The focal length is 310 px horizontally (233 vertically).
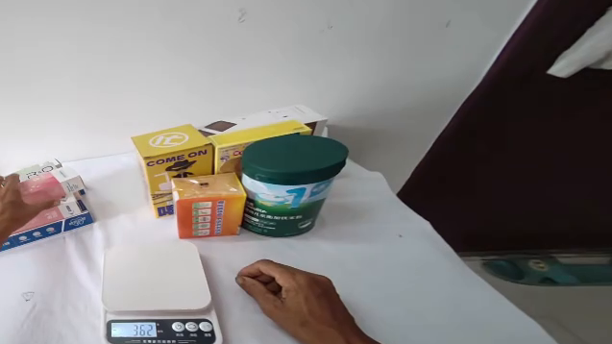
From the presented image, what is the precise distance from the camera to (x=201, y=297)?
0.359 meters

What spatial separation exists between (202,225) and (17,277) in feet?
1.005

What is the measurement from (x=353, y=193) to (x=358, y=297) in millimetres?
225

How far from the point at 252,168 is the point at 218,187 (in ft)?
0.177

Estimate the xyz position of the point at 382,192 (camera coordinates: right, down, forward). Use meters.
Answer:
(0.099, 0.043, 0.631)

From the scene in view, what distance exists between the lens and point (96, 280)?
36.5 centimetres

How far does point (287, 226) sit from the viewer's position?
50.1cm

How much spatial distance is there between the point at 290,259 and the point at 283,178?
6.03 inches

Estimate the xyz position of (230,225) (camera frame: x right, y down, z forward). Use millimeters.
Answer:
(-77, 94, 485)

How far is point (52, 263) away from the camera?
37.2 centimetres

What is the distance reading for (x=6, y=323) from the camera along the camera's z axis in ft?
0.863

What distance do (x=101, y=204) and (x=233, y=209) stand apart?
0.817 feet

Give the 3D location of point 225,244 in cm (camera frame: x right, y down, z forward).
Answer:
(-8.2, 13.3, 48.5)

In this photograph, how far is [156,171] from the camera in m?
0.444

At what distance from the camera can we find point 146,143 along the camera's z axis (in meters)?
0.455

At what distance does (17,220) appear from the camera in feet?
0.956

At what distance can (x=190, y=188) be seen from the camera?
441 mm
